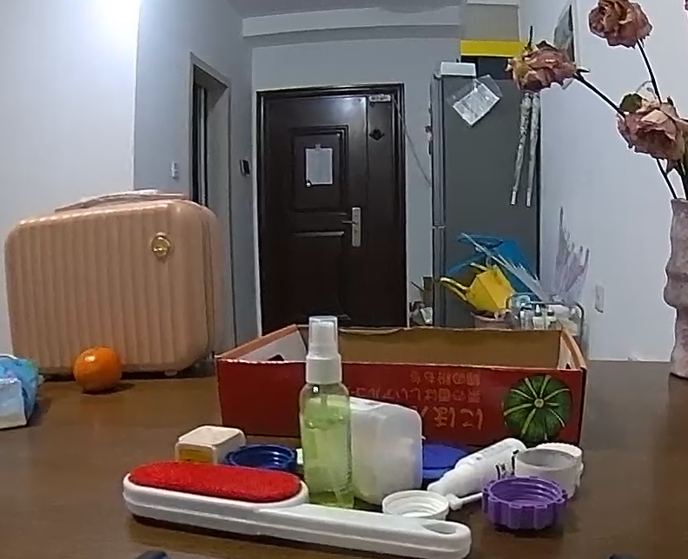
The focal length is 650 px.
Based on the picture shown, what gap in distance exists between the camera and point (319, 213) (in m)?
5.199

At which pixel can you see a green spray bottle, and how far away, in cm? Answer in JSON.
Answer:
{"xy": [325, 427], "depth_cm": 40.2}

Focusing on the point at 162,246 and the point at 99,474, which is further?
the point at 162,246

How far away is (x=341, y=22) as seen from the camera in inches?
189.68

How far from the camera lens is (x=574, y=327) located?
2.270 metres

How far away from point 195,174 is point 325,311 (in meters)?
1.644

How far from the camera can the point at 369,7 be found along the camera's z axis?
4.733m

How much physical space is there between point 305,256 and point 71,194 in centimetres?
241.4

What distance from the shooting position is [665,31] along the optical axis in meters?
1.400

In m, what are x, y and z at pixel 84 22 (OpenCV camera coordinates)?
(-1.356, -1.402, 3.031)

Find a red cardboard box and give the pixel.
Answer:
(389, 391)

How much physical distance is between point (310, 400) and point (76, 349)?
0.575 metres

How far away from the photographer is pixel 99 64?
9.954 ft

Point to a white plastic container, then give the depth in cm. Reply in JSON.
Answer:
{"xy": [389, 443], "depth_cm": 41.6}

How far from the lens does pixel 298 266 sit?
5240 mm

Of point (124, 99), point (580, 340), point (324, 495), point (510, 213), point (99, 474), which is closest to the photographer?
point (324, 495)

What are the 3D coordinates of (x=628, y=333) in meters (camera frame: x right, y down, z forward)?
(0.834, 0.139, 1.772)

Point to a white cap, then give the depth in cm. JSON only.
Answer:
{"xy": [414, 502], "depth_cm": 38.7}

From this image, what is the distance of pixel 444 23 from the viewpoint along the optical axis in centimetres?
475.1

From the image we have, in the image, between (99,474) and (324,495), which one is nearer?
(324,495)

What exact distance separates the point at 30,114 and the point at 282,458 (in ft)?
10.643

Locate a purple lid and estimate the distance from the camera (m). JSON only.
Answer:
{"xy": [523, 502], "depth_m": 0.370}
